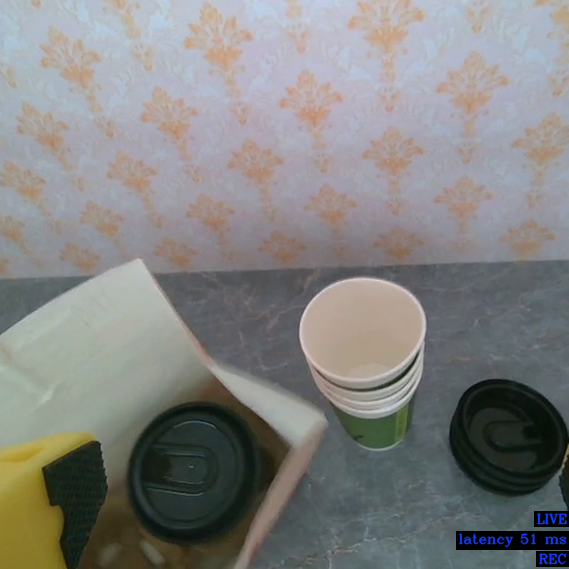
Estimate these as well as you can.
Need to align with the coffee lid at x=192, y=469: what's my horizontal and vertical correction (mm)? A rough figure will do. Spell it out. Left ninety-two millimetres; down one hundred seventy-three millimetres
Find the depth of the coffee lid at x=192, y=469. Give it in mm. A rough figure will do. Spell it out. Three hundred five millimetres
